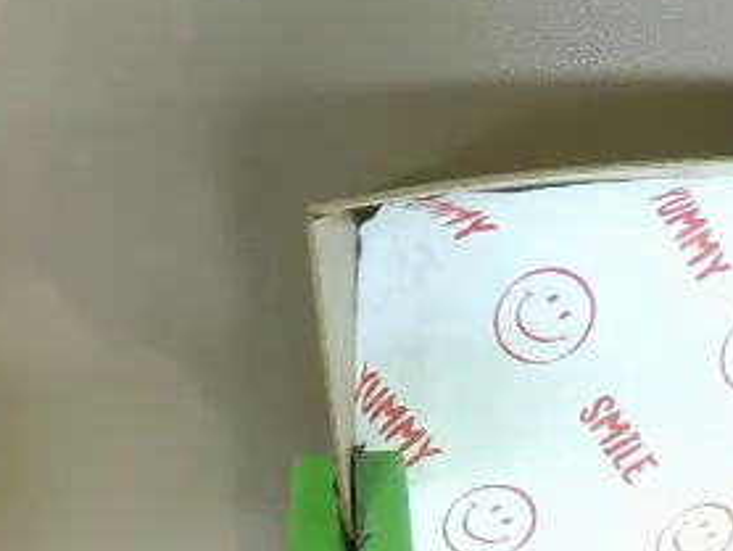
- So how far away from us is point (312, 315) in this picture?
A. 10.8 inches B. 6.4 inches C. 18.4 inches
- B
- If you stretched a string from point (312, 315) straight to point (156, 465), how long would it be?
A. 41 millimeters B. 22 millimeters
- A
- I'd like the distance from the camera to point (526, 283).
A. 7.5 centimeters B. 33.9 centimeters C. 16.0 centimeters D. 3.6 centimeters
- C
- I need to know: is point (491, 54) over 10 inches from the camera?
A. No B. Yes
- A
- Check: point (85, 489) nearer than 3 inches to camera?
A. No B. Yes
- A
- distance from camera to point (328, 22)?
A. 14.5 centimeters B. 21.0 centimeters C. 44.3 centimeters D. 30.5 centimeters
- A
